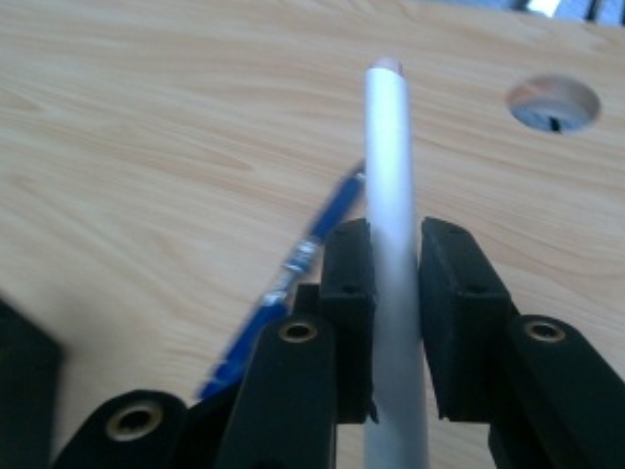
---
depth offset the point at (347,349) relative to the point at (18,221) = -20 centimetres
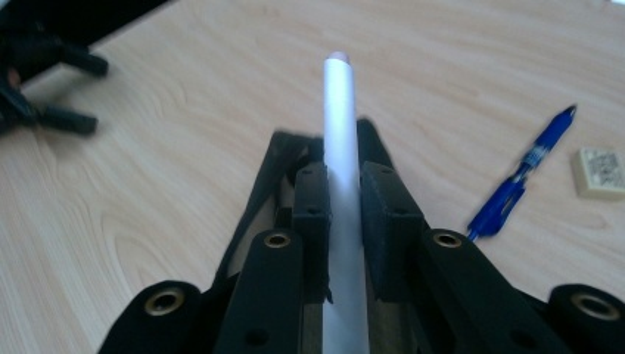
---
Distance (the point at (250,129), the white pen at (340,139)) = 18 centimetres
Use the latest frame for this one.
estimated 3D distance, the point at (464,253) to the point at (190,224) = 21 centimetres
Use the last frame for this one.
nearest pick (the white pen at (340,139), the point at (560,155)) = The white pen at (340,139)
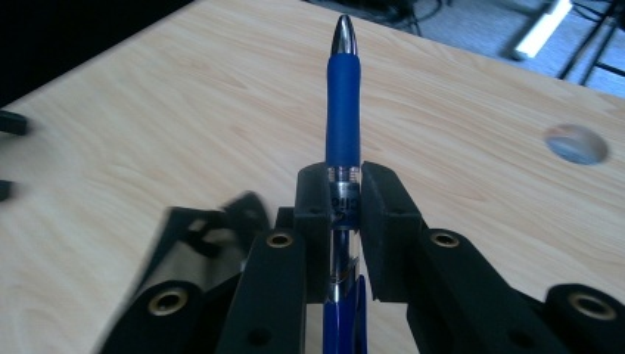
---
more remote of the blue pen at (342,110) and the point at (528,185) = The point at (528,185)
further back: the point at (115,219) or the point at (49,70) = The point at (49,70)
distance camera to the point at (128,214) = 28 centimetres
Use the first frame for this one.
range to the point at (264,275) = 22 centimetres
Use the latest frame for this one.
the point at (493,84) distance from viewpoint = 34 centimetres
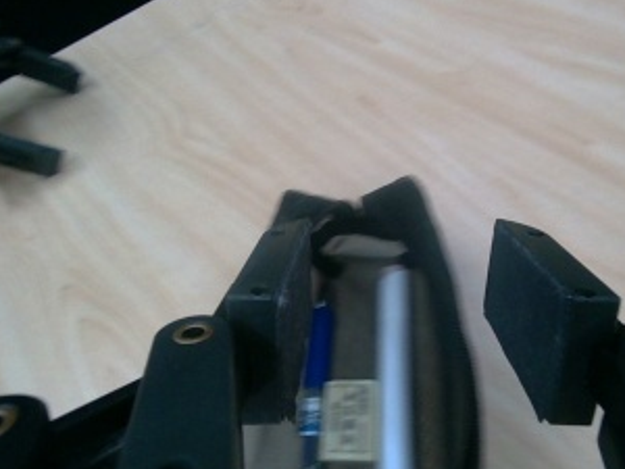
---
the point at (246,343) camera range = 8 centimetres
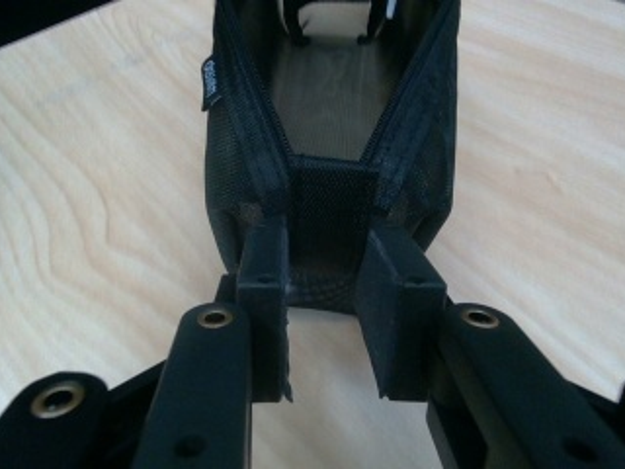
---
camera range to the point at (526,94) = 24 centimetres
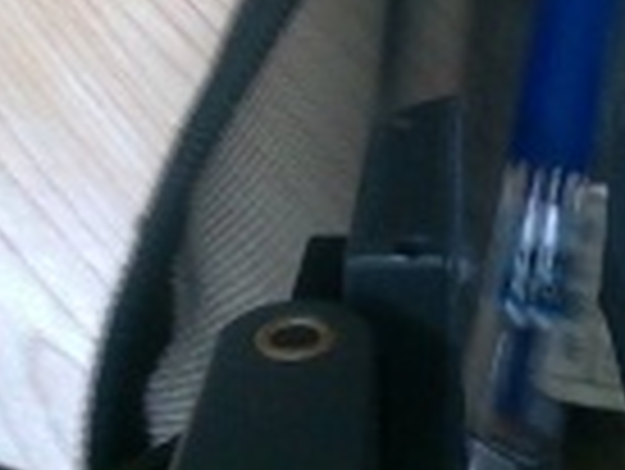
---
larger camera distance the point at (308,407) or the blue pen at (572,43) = The blue pen at (572,43)
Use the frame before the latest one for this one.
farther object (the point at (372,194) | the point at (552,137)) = The point at (552,137)
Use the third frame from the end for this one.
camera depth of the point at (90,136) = 36 centimetres
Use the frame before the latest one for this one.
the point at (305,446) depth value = 13 centimetres
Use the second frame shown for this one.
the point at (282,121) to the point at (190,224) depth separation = 5 centimetres
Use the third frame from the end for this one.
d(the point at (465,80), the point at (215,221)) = 20 centimetres
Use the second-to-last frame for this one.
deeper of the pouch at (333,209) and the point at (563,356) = The point at (563,356)
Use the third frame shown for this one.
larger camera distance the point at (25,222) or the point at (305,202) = The point at (25,222)
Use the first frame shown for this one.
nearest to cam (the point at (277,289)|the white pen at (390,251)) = The white pen at (390,251)
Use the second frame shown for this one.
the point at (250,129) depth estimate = 29 centimetres
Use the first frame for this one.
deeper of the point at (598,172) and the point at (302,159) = The point at (302,159)
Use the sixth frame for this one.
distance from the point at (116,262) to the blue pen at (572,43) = 9 centimetres
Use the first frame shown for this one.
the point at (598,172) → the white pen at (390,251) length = 17 centimetres
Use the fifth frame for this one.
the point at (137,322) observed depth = 16 centimetres
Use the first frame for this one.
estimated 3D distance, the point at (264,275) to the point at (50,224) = 13 centimetres
